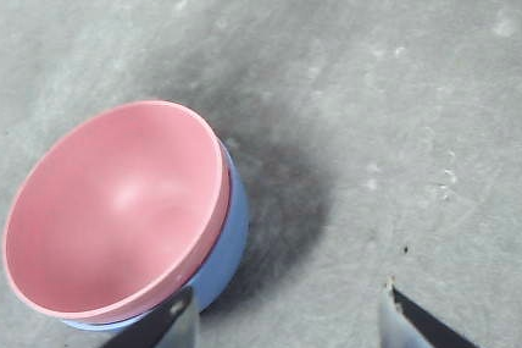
Operator: quick check: the red bowl located at (115, 208) left or right of the tool tip
Robot: Left.
Operator: Along the approach direction, how far must the gripper still advance to reach the red bowl located at (115, 208)? No need to be exact. Say it as you would aloud.
Robot: Two hundred seventy millimetres.
